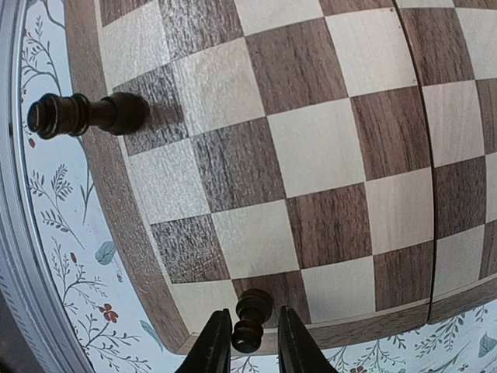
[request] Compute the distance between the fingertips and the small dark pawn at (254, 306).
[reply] 0.8 centimetres
